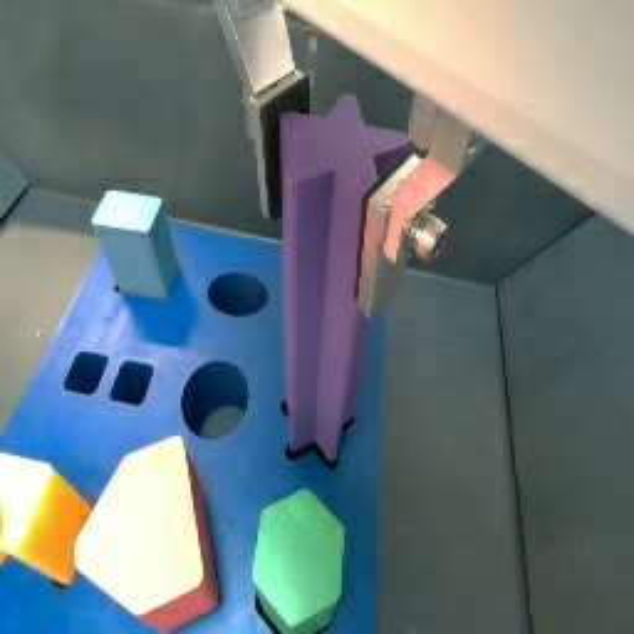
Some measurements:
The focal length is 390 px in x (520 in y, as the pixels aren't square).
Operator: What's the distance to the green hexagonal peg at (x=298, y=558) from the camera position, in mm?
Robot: 160 mm
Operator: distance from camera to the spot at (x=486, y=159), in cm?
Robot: 31.5 cm
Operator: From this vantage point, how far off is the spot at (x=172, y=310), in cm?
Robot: 27.9 cm
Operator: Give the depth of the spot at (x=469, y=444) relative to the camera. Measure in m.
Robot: 0.293 m
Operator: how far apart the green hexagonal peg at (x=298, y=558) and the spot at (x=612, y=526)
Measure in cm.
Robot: 19.4 cm
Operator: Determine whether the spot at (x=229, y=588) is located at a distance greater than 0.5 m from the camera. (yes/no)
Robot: No
